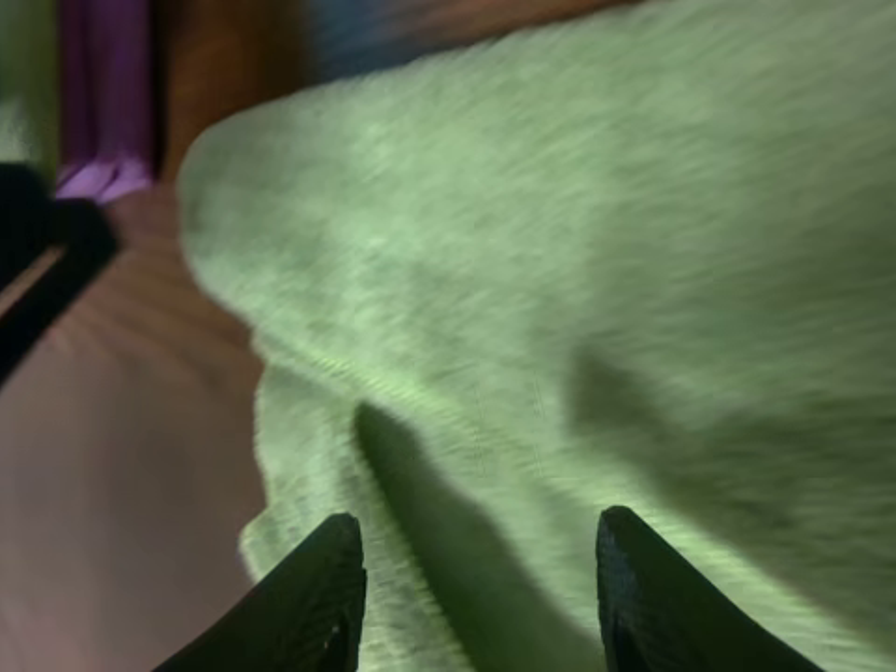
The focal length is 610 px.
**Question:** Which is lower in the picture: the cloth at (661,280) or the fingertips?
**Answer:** the fingertips

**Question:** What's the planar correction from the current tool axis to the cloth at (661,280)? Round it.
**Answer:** 3 centimeters right, 4 centimeters up

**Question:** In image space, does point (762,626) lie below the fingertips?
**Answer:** yes

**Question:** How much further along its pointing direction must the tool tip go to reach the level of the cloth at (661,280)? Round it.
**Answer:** 3 centimeters

